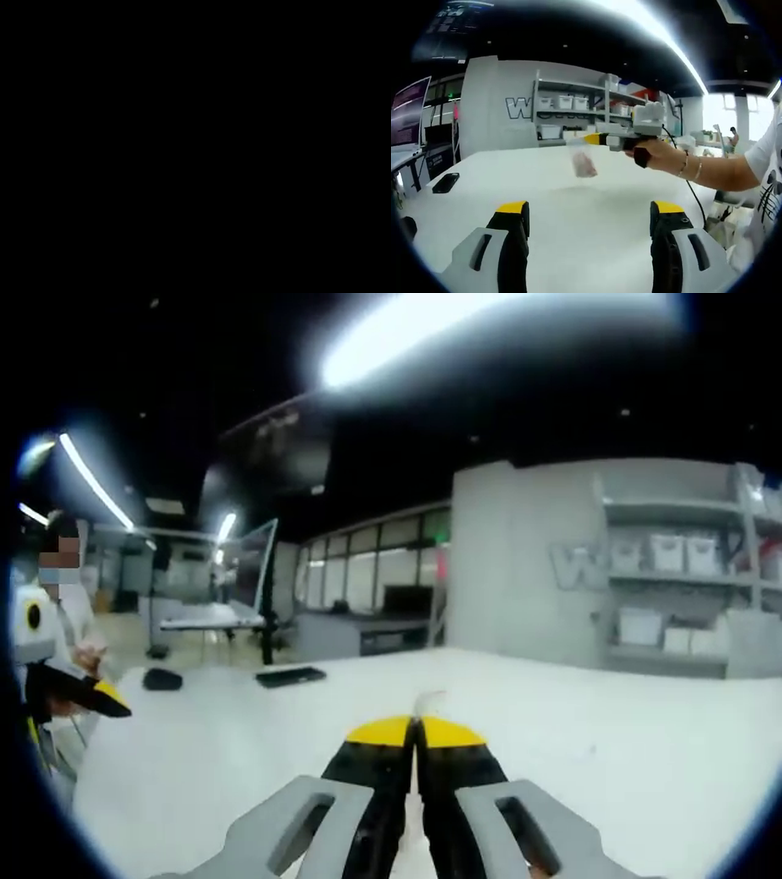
Operator: Give me the depth of the white table at column 575, row 232. Measure in millimetres.
Robot: approx. 183mm
Operator: Looking at this photo, what's the depth of the resealable bag at column 582, row 160? Measure in millimetres.
Robot: approx. 330mm
Operator: camera-to-pixel column 597, row 160 minus camera-to-pixel column 635, row 144? Measure in millimetres.
Robot: approx. 428mm
Operator: Pixel column 483, row 174 is how far from the camera? Measure in millimetres.
Robot: approx. 385mm
Operator: Ranking pixel column 486, row 125 and pixel column 584, row 71 by distance from the camera, which comes out farther?
Robot: pixel column 584, row 71
Operator: Under 2000mm from the camera, pixel column 561, row 69?
Robot: no
